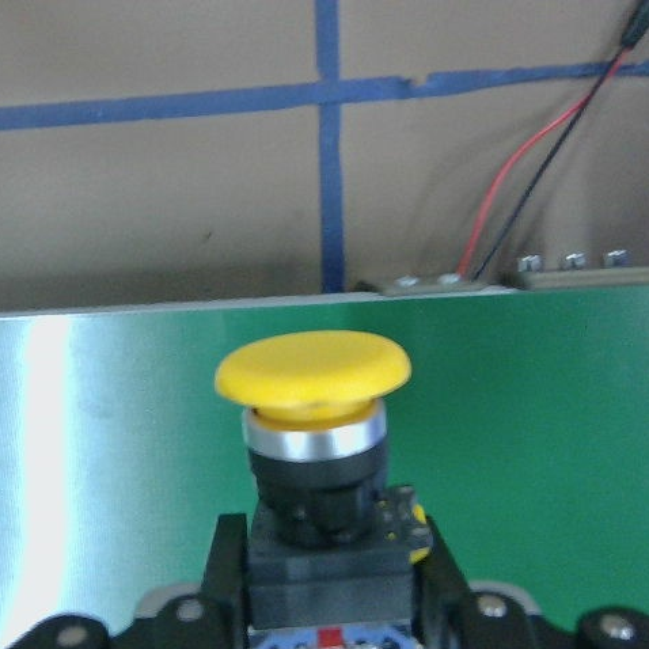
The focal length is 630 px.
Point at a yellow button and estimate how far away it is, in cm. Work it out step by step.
Position in the image: (299, 379)
Edge pixels: (217, 389), (408, 368)
Size in the image = √((408 - 217)² + (389 - 368)²) = 192 px
Physical size ≈ 4.1 cm
Depth = focal length · physical size / size in the image = 630 · 4.1 / 192 = 13.5 cm
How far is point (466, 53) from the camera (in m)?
0.267
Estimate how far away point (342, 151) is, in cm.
27.5
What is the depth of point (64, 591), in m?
0.231
